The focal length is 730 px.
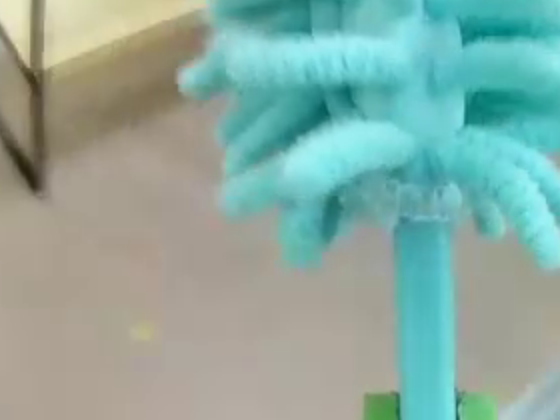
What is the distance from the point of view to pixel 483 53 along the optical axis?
0.324 ft

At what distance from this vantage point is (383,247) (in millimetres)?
742

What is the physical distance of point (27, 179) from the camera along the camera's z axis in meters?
0.67

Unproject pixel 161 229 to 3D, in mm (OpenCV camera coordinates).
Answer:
(-114, 17, 685)

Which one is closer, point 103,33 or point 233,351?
point 103,33

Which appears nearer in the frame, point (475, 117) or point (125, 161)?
point (475, 117)

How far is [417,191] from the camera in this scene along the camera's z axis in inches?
4.06

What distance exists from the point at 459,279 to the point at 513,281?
7.0cm

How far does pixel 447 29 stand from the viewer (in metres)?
0.10

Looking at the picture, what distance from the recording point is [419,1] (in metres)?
0.10

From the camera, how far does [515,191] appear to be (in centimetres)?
10.3

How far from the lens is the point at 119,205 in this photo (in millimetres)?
686

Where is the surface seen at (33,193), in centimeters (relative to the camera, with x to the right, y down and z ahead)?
(-23.6, -1.8, 66.7)

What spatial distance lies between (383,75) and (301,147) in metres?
0.01

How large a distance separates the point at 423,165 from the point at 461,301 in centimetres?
66.3

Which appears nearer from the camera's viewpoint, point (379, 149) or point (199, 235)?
point (379, 149)

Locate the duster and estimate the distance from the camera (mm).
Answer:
(397, 5), 96 mm
